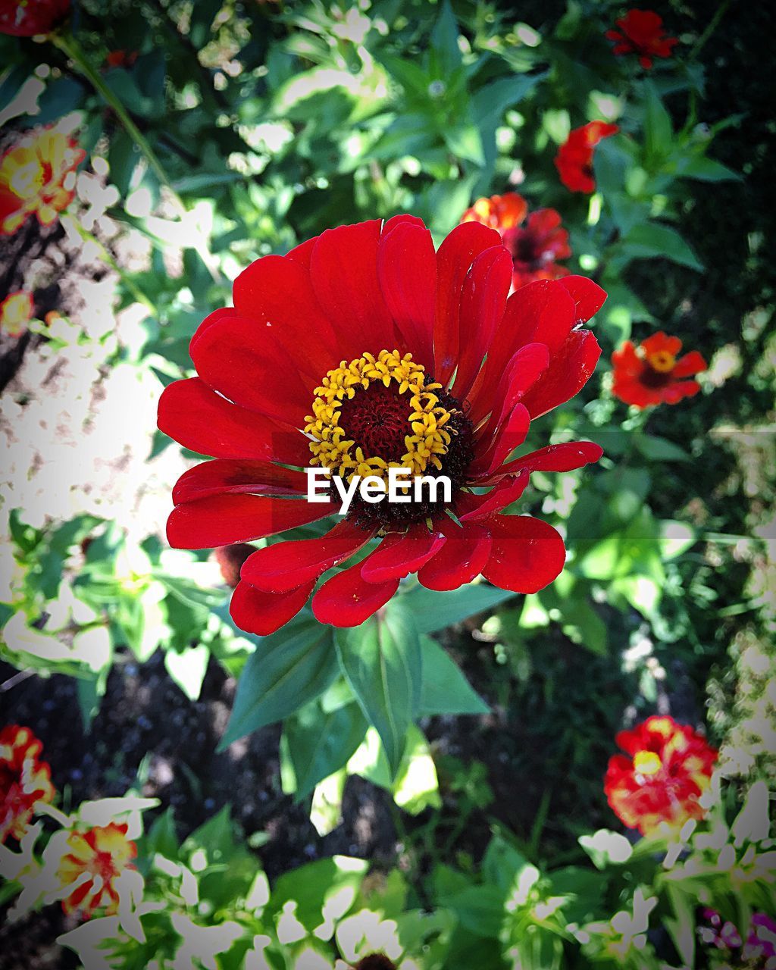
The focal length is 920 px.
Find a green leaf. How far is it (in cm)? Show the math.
Position in the image: (384, 673)
Endpoints: (386, 607), (394, 772)
Span in pixels = sqrt((394 - 386)^2 + (772 - 607)^2) = 165 px
True span ≈ 2.6 cm
Depth = focal length * true span / span in pixels = 920 * 2.6 / 165 = 14.5 cm
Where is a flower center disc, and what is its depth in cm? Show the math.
Position in the image: (388, 430)
Endpoints: (332, 370), (454, 488)
Span in pixels = sqrt((454 - 332)^2 + (488 - 370)^2) = 170 px
True span ≈ 2.6 cm
Depth = focal length * true span / span in pixels = 920 * 2.6 / 170 = 14.1 cm
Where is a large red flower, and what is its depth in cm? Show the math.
Position in the image: (377, 409)
Endpoints: (175, 546), (582, 277)
Span in pixels = sqrt((582 - 175)^2 + (546 - 277)^2) = 488 px
True span ≈ 7.0 cm
Depth = focal length * true span / span in pixels = 920 * 7.0 / 488 = 13.2 cm
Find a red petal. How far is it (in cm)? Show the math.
Position in the image: (239, 520)
Endpoints: (167, 527), (333, 506)
Span in pixels = sqrt((333 - 167)^2 + (527 - 506)^2) = 167 px
True span ≈ 2.3 cm
Depth = focal length * true span / span in pixels = 920 * 2.3 / 167 = 12.7 cm
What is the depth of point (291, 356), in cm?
13.9
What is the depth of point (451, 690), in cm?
19.3
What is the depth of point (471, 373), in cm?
14.1
